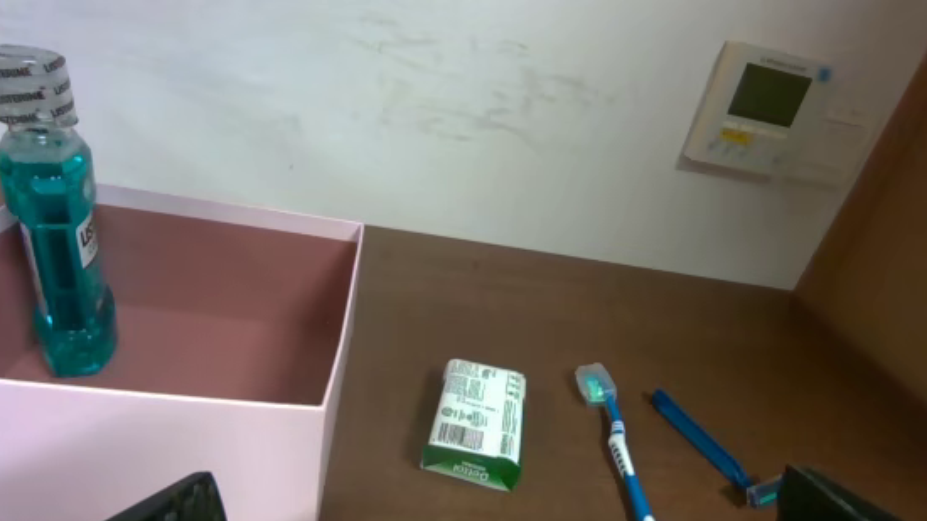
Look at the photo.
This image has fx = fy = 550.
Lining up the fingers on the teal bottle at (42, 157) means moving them 221 millimetres to the left and 25 millimetres up.
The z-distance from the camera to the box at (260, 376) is 361 millimetres.
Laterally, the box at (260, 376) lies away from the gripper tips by 151 millimetres to the left.
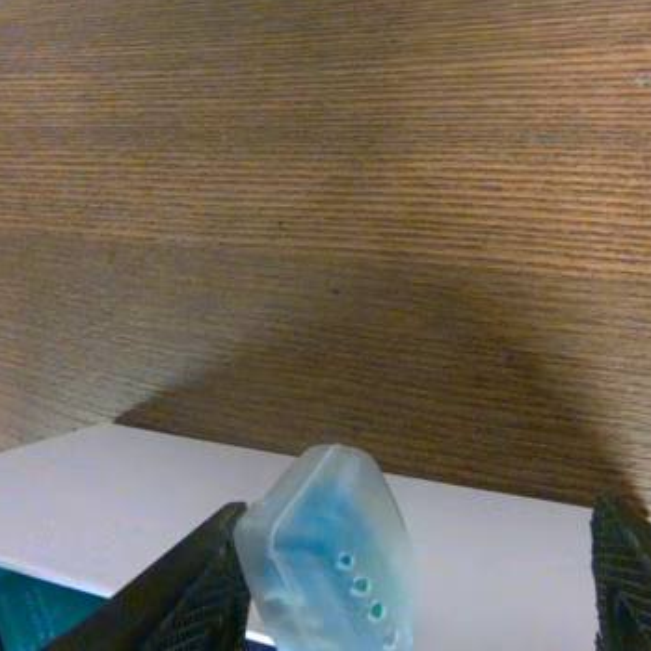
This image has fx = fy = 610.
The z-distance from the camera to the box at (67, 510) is 148 millimetres.
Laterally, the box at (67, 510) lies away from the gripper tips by 84 millimetres to the left.
